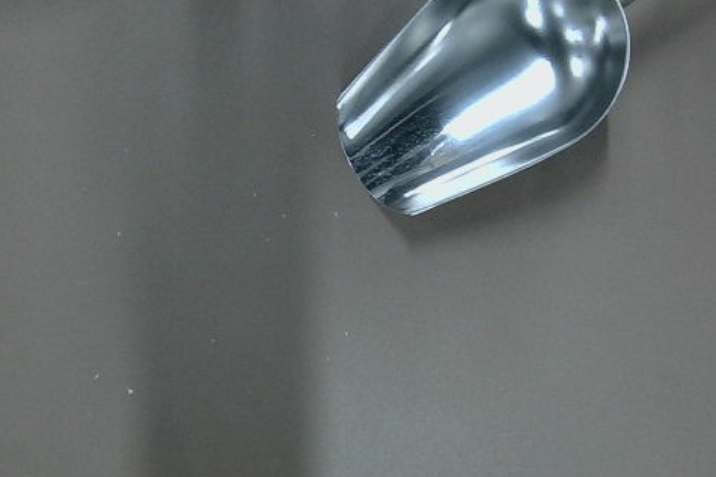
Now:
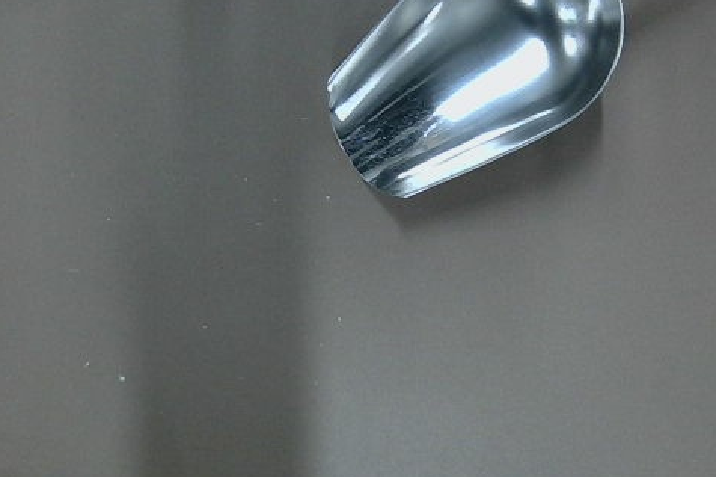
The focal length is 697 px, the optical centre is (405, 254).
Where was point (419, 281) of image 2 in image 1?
[426, 297]
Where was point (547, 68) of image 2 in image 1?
[554, 89]
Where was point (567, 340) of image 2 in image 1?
[571, 356]
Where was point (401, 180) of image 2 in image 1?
[409, 198]
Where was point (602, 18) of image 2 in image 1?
[608, 41]
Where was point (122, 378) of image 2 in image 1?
[131, 390]
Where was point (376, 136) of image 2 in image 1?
[384, 154]
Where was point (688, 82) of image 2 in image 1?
[692, 102]
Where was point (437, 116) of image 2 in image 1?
[445, 135]
